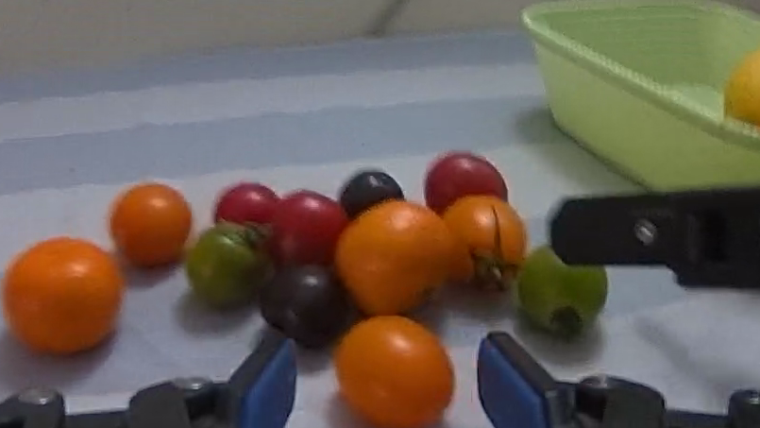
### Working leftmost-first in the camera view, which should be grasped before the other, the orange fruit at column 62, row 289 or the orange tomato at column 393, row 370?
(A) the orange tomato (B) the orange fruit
B

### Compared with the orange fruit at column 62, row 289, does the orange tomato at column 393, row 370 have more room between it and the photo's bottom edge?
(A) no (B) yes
A

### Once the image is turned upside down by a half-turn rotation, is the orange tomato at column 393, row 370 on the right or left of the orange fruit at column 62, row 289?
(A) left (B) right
A

